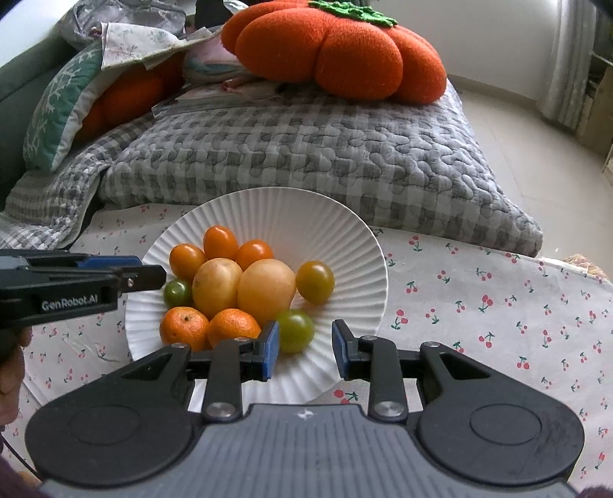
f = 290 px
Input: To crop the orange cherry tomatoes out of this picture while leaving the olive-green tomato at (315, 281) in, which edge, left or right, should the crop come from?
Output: left
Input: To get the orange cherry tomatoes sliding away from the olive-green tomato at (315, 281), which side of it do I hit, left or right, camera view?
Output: right
